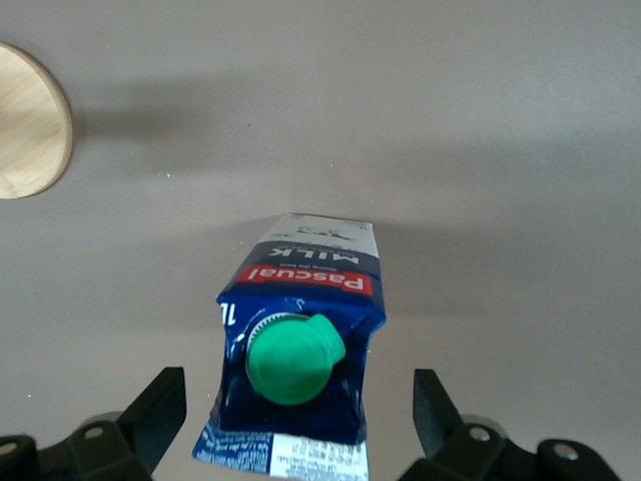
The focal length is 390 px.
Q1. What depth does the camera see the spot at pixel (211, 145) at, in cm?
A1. 32.2 centimetres

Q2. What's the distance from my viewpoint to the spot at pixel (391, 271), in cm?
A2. 34.3 centimetres

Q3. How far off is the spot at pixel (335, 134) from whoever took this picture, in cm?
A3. 31.6 centimetres

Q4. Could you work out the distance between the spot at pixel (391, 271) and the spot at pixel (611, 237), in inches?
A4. 7.4 inches

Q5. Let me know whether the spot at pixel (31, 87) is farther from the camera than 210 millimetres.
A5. yes

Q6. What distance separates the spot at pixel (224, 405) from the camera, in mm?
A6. 149 millimetres

